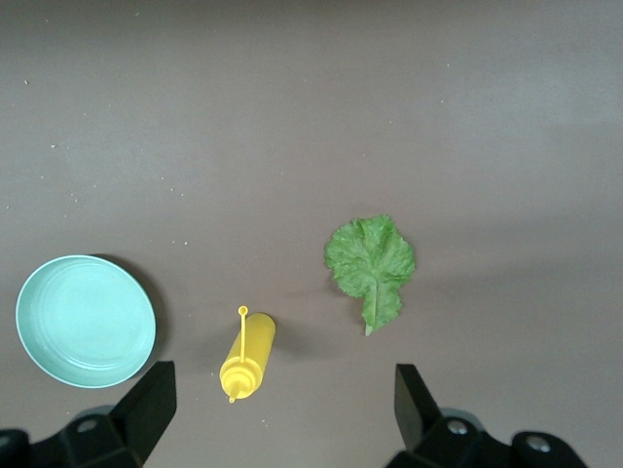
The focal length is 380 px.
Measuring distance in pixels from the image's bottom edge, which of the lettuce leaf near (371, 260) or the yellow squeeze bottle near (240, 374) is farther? The lettuce leaf
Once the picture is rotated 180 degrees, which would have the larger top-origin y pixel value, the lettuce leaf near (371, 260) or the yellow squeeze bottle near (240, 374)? The lettuce leaf
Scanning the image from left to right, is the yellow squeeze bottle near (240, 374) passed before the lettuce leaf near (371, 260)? Yes
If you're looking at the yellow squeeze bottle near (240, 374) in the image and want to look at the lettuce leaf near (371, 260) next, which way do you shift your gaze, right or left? Right
